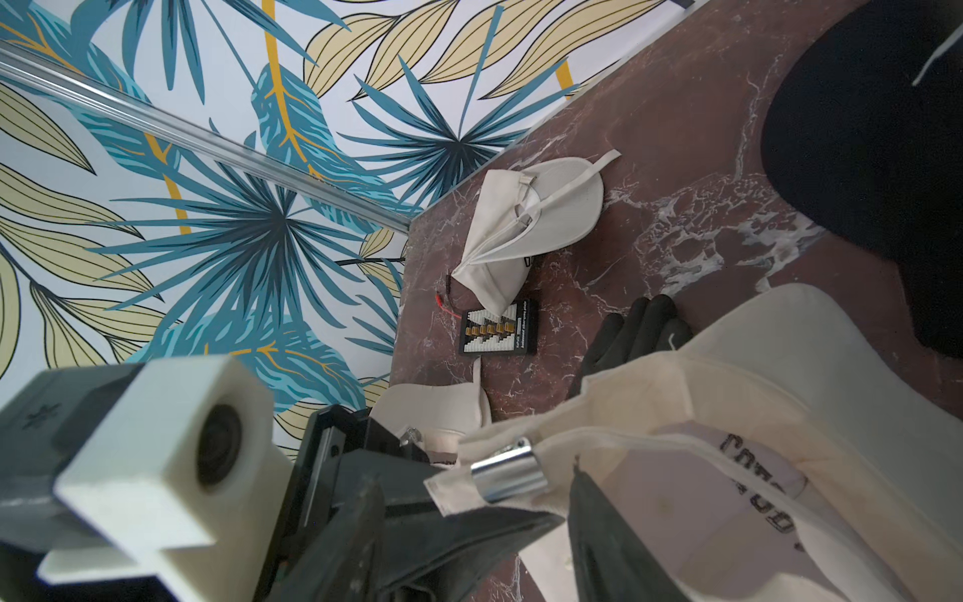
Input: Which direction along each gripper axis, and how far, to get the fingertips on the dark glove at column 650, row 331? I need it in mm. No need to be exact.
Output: 157 right; 74 down; 197 forward
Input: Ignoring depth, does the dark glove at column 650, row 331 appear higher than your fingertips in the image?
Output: Yes.
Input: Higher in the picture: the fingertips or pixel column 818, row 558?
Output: The fingertips.
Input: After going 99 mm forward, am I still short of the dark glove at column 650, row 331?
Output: Yes.
